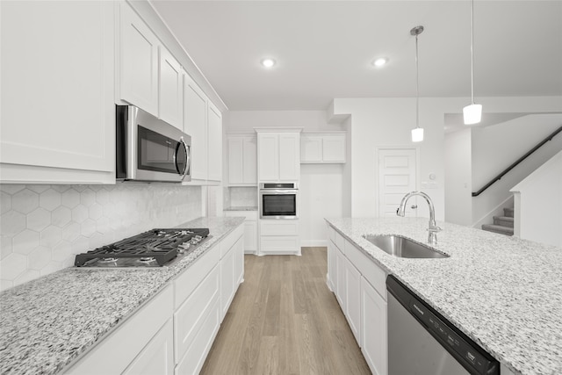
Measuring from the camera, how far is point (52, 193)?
45.3 inches

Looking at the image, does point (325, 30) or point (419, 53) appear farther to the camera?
point (419, 53)

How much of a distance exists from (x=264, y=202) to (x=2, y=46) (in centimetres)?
390

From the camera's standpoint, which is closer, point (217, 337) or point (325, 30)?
point (217, 337)

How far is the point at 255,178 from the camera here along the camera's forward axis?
187 inches

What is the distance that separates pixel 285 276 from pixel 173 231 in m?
2.00

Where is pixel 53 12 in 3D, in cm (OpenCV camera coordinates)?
(-78, -59, 79)

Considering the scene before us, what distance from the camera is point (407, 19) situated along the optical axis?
2.30m

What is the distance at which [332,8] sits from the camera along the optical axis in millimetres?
2125

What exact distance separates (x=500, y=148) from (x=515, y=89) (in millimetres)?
2789

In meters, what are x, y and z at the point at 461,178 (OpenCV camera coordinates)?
(4.82, -0.23, 6.23)

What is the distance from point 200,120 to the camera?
2357 millimetres

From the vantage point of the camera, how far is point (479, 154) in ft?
20.2

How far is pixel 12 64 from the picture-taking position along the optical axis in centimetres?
67

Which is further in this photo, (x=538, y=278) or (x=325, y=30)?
(x=325, y=30)

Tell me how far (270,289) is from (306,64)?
2982 mm

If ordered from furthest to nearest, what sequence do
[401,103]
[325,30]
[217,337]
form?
[401,103] > [325,30] > [217,337]

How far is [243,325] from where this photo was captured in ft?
7.29

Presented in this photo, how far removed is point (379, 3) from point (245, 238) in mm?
3893

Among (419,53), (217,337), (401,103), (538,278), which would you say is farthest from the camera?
(401,103)

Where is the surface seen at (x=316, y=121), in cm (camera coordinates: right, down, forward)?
(77, -142, 502)

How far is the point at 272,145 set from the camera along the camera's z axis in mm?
4461

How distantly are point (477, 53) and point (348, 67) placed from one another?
1.56m
